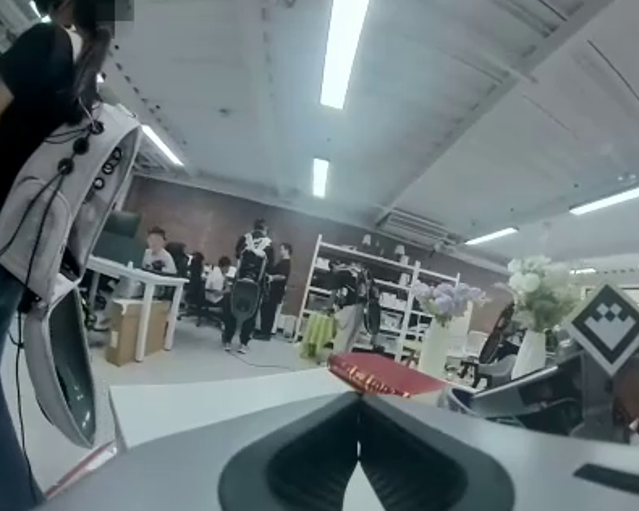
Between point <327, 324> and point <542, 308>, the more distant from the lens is point <327, 324>.
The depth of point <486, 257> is 448 cm.
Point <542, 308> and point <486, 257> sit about 508 cm from each other.
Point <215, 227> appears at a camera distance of 449 cm.
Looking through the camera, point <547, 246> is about 355 cm away.
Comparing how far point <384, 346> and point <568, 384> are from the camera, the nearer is point <568, 384>.
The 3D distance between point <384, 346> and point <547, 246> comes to 379 cm.
